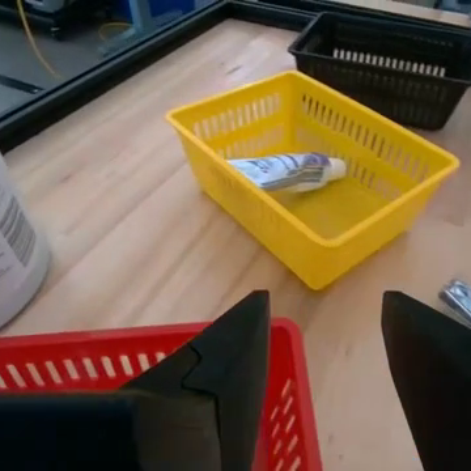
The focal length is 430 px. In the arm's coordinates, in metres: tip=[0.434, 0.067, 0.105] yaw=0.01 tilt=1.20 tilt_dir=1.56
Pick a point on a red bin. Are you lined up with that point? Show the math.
Red bin: at (51, 360)
Where the gripper would land if lowered straight down: (311, 405)
Offset right in the image ~ -0.098 m
Offset up in the image ~ 0.019 m
Image right, in the arm's axes = (cos(yaw), sin(yaw)) = (cos(0.01), sin(0.01)) = (1.000, 0.010)
Image up, in the arm's axes = (-sin(yaw), cos(yaw)) = (-0.010, 1.000)
Move = offset right * image right + offset up * image up = -0.098 * (1.000, 0.010) + 0.019 * (-0.010, 1.000) = (-0.098, 0.018) m
New position = tip + move = (0.434, 0.067) + (-0.098, 0.018) = (0.336, 0.085) m
Distance to move = sqrt((-0.098)**2 + 0.018**2) = 0.100 m
Lined up (within 0.02 m)? 0.100 >= 0.02, so no
